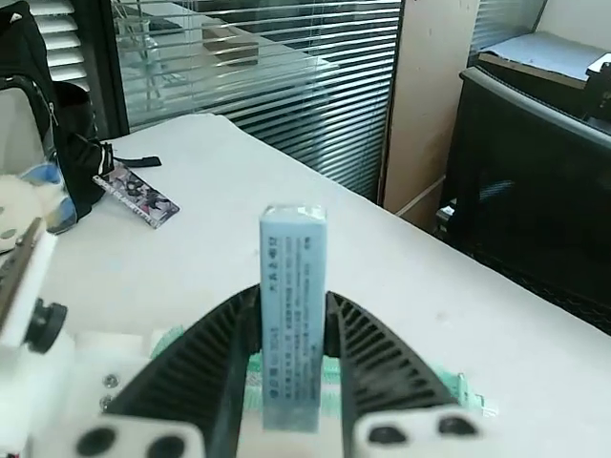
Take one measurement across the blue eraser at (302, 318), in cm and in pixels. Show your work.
Real size ≈ 1.8 cm
Edges: (262, 318), (325, 318)
Size in the image = 325 - 262 = 63 px
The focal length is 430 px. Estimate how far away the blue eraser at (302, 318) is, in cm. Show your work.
Distance from the camera = focal length × real size / size in the image = 430 × 1.8 / 63 = 12.3 cm
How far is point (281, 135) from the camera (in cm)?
105.9
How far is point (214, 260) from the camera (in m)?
0.508
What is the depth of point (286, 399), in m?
0.137
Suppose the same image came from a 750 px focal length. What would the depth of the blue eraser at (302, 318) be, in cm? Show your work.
Distance from the camera = focal length × real size / size in the image = 750 × 1.8 / 63 = 21.4 cm
